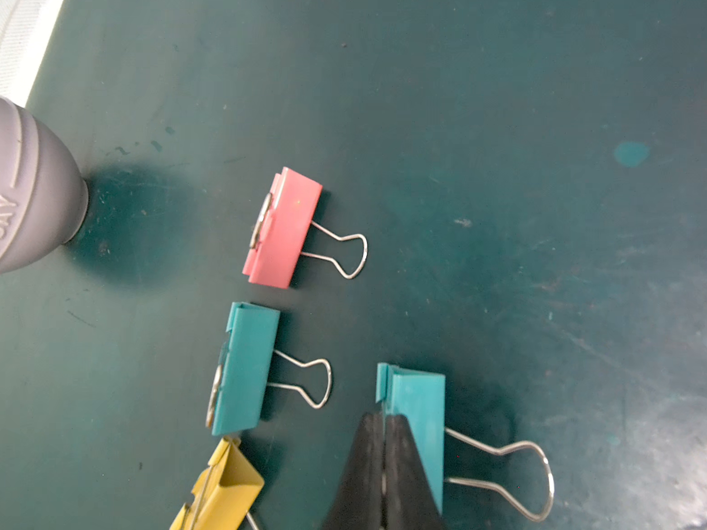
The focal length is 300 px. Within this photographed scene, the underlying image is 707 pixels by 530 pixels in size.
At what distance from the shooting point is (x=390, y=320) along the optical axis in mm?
134

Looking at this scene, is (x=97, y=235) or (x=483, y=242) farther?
(x=97, y=235)

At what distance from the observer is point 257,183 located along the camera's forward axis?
0.588ft

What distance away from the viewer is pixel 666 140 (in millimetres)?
100

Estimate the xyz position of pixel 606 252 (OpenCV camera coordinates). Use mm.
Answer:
(91, -4, 103)

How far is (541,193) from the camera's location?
0.378ft

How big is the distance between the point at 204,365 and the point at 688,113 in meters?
0.24

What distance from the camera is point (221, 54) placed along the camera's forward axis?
0.21 metres

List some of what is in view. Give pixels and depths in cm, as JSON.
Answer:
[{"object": "teal clip", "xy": [418, 408], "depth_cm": 9.0}]

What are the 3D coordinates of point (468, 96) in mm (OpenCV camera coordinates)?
(52, -71, 133)

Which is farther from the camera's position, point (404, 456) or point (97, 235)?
point (97, 235)

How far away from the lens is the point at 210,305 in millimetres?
180

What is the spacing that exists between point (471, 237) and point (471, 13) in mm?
101

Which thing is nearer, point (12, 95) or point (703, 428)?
point (703, 428)

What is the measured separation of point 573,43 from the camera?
0.12 m

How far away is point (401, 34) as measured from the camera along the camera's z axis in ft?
0.50

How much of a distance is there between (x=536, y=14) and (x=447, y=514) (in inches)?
7.66
